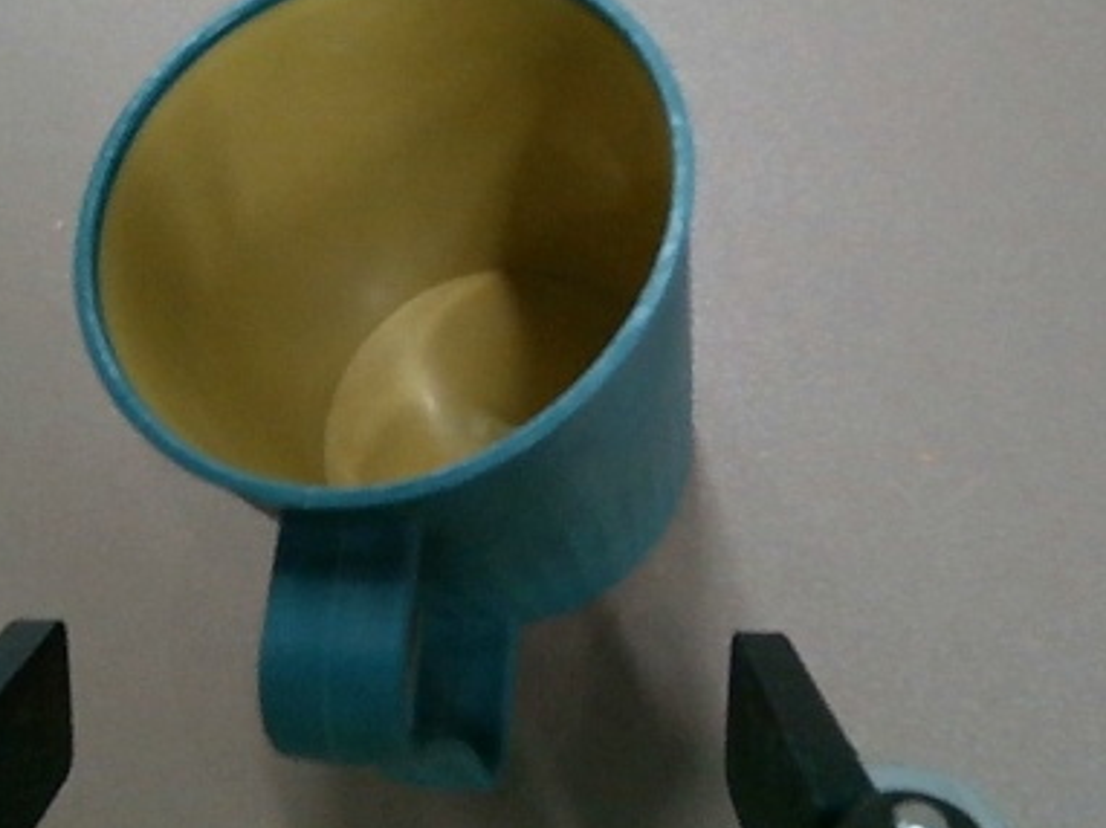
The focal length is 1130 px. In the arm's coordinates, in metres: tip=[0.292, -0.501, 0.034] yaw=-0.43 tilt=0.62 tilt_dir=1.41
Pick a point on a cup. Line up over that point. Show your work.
Cup: pixel (383, 233)
Where the gripper would land: (401, 691)
Offset right in the picture ≈ -0.008 m
Offset up in the picture ≈ 0.087 m
Picture right, in the arm's axes = (cos(yaw), sin(yaw)) = (cos(-0.43), sin(-0.43)) = (0.909, -0.417)
Picture up, in the arm's axes = (-sin(yaw), cos(yaw)) = (0.417, 0.909)
Move = offset right * picture right + offset up * picture up = -0.008 * (0.909, -0.417) + 0.087 * (0.417, 0.909) = (0.029, 0.082) m
New position = tip + move = (0.292, -0.501) + (0.029, 0.082) = (0.321, -0.419) m
Distance to move = sqrt(0.029^2 + 0.082^2) = 0.087 m
Lined up before the move (within 0.02 m)? 0.087 >= 0.02, so no
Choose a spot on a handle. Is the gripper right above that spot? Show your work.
Handle: pixel (377, 676)
Where the gripper would land: (401, 691)
Offset right in the picture ≈ 0.008 m (as if seen from straight overhead; perspective puts the point's pixel left of the landing spot)
Offset up in the picture ≈ -0.004 m
Picture right, in the arm's axes = (cos(yaw), sin(yaw)) = (cos(-0.43), sin(-0.43)) = (0.909, -0.417)
Picture up, in the arm's axes = (-sin(yaw), cos(yaw)) = (0.417, 0.909)
Move = offset right * picture right + offset up * picture up = 0.008 * (0.909, -0.417) + (-0.004) * (0.417, 0.909) = (0.006, -0.007) m
New position = tip + move = (0.292, -0.501) + (0.006, -0.007) = (0.298, -0.508) m
Distance to move = sqrt(0.006^2 + (-0.007)^2) = 0.009 m
Lined up (within 0.02 m)? 0.009 < 0.02, so yes
